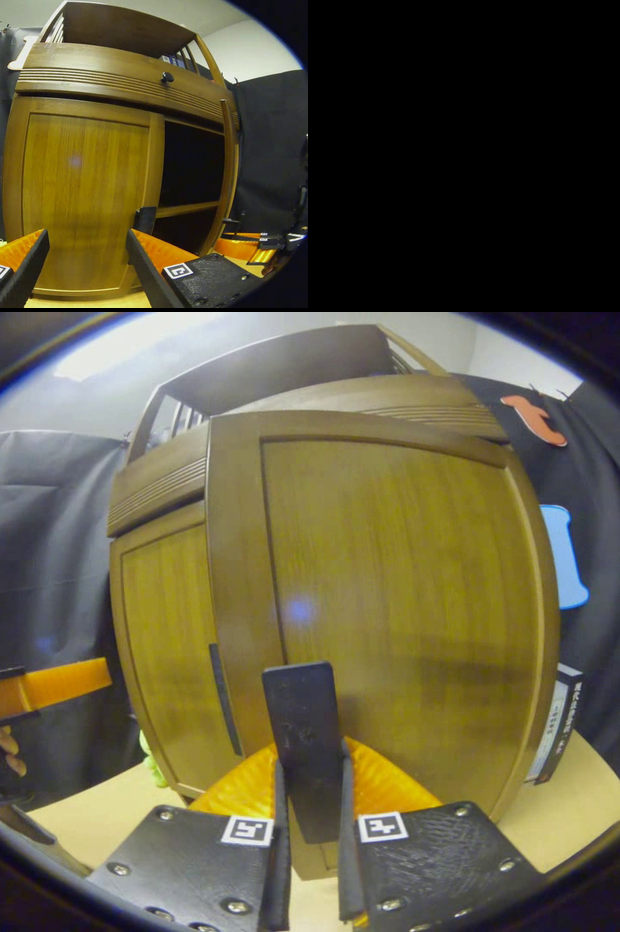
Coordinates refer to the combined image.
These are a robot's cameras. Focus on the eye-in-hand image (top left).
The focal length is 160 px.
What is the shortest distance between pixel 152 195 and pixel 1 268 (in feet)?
0.85

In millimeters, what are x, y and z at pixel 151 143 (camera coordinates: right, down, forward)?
(-4, -22, 289)

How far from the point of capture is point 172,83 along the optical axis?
328mm

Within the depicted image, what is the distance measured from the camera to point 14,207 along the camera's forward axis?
158 mm

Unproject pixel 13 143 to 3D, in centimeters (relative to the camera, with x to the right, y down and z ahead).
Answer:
(-19.6, -2.0, 16.5)

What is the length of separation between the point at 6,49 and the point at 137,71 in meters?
0.77

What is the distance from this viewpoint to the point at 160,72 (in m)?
0.32

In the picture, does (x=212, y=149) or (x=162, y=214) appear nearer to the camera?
(x=162, y=214)

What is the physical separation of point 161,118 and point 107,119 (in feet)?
0.36

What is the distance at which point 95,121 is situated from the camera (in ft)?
0.78

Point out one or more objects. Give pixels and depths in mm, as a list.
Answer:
- shoe cabinet [89, 176]: 230 mm

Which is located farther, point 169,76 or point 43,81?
point 169,76

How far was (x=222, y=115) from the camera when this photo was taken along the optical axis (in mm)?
405

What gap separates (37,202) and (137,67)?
338mm

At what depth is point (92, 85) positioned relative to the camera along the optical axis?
0.774 feet

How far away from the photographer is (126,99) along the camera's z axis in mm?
264

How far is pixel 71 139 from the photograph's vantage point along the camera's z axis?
218mm

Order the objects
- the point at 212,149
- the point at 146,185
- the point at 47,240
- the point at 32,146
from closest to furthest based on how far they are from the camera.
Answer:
the point at 47,240 → the point at 32,146 → the point at 146,185 → the point at 212,149
